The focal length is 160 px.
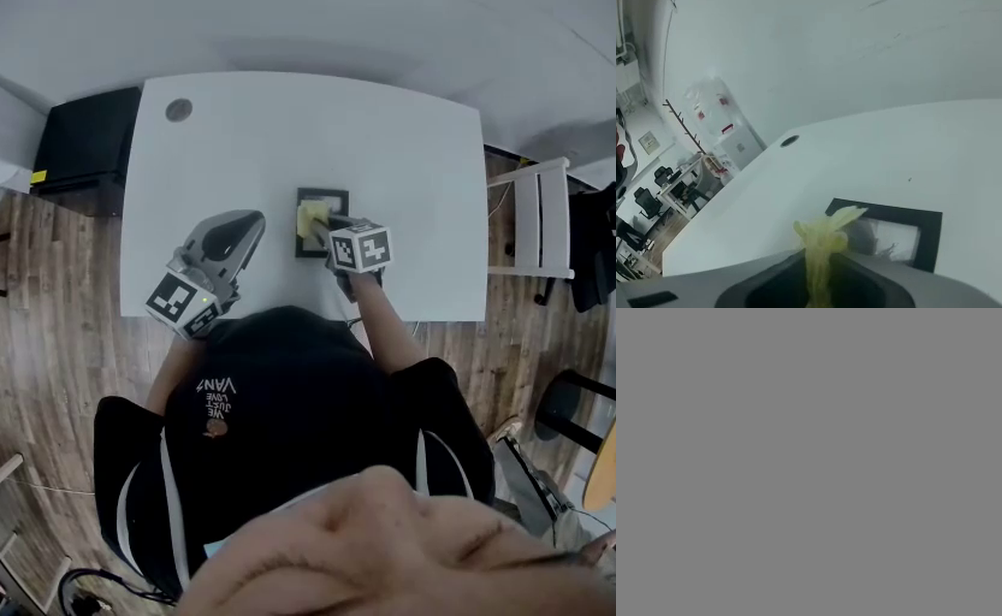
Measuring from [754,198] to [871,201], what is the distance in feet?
0.77

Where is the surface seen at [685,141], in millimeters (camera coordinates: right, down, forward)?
(-2478, -287, 2771)

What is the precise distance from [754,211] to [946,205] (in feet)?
0.93

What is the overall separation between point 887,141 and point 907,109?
0.15m

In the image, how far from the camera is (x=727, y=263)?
0.18 metres

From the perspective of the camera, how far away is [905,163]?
7.33 inches

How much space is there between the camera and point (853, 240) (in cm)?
12.4

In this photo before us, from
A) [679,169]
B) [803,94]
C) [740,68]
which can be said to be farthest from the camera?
[679,169]

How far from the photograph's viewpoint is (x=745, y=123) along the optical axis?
4.093 ft

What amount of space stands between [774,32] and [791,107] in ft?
1.33

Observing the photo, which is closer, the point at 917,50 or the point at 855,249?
the point at 855,249

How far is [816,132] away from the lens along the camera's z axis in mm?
451

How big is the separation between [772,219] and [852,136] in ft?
0.74

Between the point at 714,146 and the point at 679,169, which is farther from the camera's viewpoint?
the point at 679,169

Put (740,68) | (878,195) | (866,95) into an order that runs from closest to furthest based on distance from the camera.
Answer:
(878,195) → (866,95) → (740,68)

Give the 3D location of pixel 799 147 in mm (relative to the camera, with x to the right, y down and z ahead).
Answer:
(-25, -18, 416)

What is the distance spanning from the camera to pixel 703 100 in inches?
41.20

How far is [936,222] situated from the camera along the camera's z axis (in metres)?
0.10

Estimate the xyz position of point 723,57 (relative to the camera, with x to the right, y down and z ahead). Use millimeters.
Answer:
(-595, -672, 947)

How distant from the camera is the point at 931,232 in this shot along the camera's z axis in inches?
3.68

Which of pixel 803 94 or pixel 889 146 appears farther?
pixel 803 94

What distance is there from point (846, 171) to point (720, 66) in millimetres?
1257

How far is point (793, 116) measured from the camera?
0.93m
